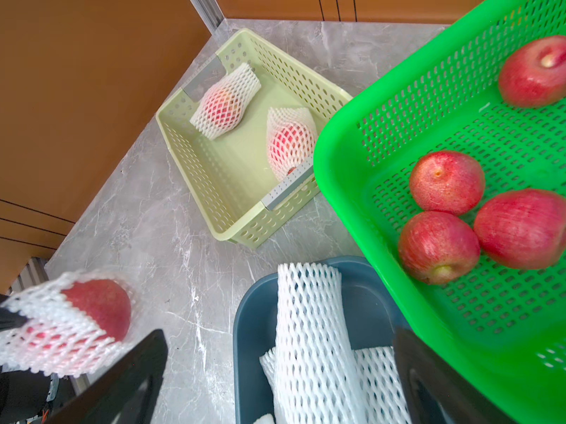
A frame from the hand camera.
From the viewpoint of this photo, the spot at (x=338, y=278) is 9.0 inches away.
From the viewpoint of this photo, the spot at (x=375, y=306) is 10.0 inches away.
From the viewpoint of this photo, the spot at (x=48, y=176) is 20.8 inches away.
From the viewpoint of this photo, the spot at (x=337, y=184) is 8.7 inches away.
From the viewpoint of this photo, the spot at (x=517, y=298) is 8.4 inches away.
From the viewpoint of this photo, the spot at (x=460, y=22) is 8.9 inches away.
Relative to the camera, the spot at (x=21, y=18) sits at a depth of 16.4 inches.
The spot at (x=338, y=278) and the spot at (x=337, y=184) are 3.3 inches apart.
